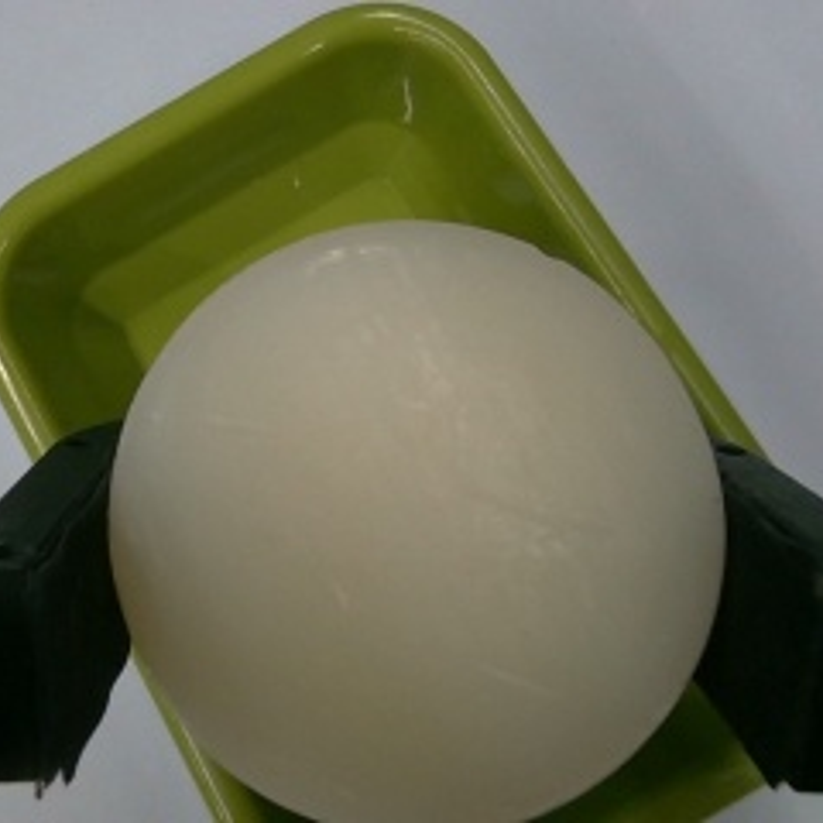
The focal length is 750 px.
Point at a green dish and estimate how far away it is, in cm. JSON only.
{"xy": [365, 125], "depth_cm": 13.6}
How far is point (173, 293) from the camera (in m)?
0.141
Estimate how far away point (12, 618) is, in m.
0.064
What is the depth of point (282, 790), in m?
0.072
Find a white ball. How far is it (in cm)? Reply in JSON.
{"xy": [416, 502], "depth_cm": 6.6}
